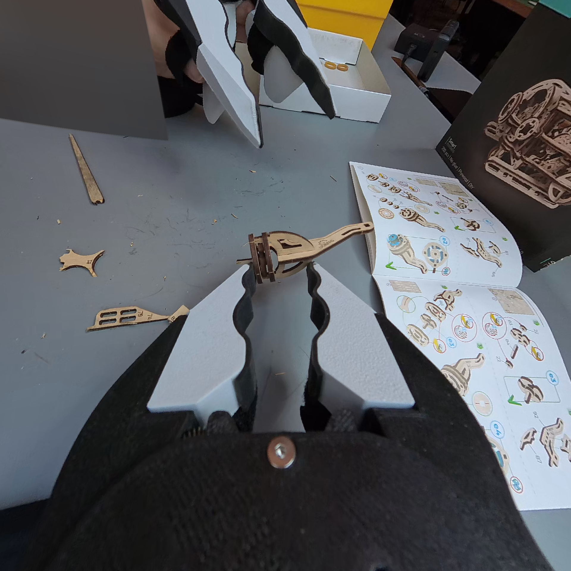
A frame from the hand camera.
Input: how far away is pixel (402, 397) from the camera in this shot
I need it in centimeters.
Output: 6.5 centimeters
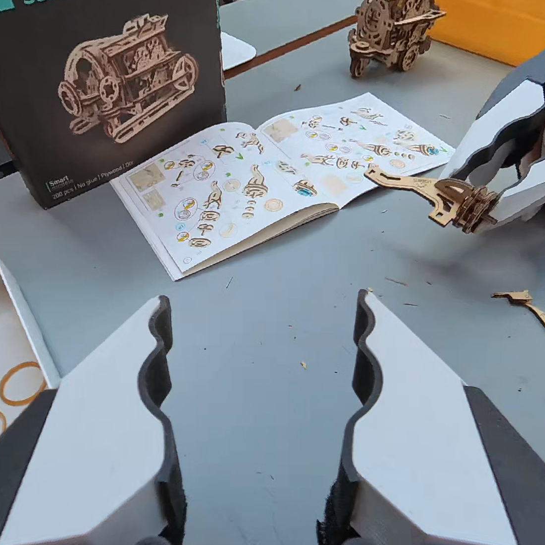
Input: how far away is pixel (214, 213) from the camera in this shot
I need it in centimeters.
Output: 33.2 centimeters
